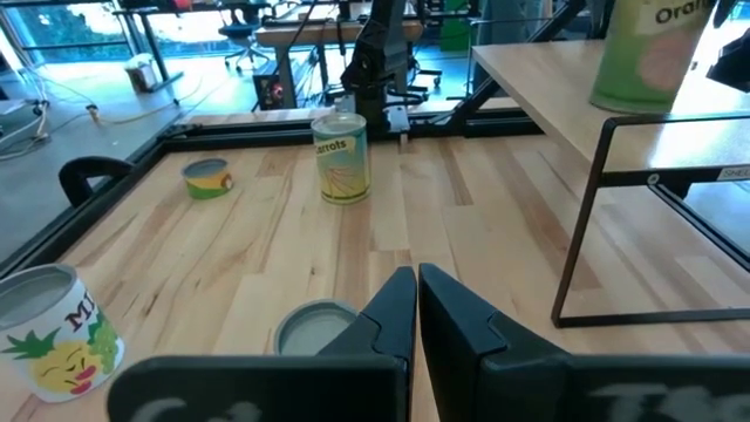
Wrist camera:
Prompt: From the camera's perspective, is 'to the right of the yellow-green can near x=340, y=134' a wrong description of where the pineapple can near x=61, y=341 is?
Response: Yes

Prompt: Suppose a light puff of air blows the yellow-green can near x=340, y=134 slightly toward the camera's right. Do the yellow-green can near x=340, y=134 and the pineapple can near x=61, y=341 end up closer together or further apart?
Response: Further apart

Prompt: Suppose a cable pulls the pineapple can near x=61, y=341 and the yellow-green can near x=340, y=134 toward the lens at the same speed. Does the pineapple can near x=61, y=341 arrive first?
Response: Yes

